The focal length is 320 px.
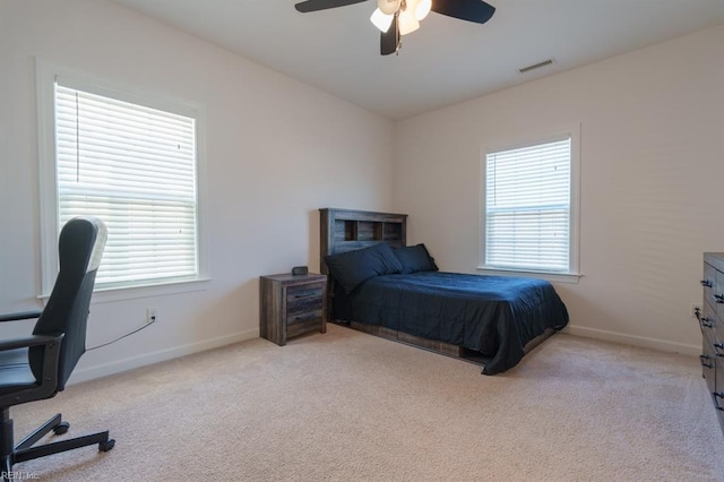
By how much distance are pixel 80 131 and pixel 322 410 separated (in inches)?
98.6

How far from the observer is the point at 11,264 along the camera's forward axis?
202 cm

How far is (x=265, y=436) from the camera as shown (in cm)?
166

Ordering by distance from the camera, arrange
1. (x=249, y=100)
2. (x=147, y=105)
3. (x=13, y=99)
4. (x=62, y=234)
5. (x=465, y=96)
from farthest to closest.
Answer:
(x=465, y=96) → (x=249, y=100) → (x=147, y=105) → (x=13, y=99) → (x=62, y=234)

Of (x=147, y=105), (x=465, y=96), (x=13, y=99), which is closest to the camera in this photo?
(x=13, y=99)

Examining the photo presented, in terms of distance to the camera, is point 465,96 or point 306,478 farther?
point 465,96

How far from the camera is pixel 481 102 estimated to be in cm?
397

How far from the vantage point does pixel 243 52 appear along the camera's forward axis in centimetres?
303

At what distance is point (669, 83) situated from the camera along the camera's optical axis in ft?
9.29

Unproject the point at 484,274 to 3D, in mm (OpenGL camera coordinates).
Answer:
(1516, -412, -3990)

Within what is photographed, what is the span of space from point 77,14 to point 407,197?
12.4ft

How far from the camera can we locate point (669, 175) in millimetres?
2838

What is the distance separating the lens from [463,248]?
4.18 meters

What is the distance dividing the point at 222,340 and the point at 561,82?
427 cm

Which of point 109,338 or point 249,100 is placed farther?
point 249,100

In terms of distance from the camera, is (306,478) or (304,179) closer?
(306,478)

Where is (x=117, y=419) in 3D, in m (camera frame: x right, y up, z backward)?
(-1.36, -0.99, -1.80)

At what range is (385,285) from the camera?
3.27 m

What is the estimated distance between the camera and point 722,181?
263cm

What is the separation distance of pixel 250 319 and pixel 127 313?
41.0 inches

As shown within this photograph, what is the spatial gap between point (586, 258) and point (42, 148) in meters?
4.57

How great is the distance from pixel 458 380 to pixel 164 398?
1937 millimetres

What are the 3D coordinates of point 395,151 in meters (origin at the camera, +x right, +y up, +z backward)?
(0.51, 1.38, -4.94)
